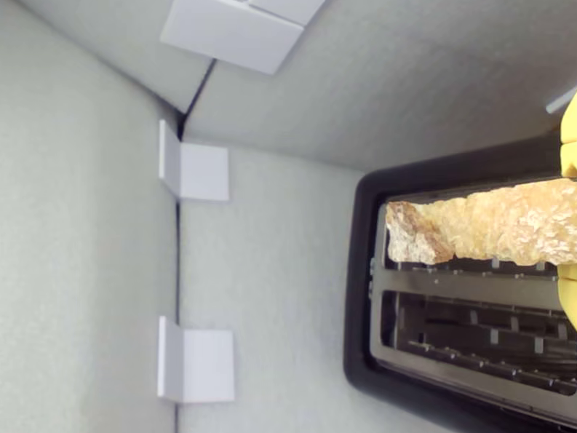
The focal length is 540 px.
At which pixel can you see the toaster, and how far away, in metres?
[480,388], 0.428 metres

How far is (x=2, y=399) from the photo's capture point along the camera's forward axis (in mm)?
353

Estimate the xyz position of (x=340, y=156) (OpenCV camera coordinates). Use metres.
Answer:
(0.072, -0.083, 0.740)

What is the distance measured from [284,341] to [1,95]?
386 millimetres

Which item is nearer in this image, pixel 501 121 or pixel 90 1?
pixel 90 1

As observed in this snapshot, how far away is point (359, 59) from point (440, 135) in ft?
0.663

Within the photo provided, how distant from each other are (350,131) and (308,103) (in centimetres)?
8.2

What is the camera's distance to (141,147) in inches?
22.16

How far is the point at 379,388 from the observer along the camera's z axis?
1.771 feet

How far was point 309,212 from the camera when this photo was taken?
70.8 cm

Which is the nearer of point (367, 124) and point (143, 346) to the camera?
point (143, 346)

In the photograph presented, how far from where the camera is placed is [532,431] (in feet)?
1.278

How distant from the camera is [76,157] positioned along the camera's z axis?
1.544 ft

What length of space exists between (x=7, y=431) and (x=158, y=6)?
1.214 feet

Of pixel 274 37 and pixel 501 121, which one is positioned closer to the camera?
pixel 274 37

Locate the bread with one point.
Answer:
(531,223)

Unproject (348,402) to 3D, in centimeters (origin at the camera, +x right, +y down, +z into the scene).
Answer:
(7.1, 21.8, 63.5)

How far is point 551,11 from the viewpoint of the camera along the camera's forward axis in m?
0.538

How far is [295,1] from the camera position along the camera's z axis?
0.498 meters
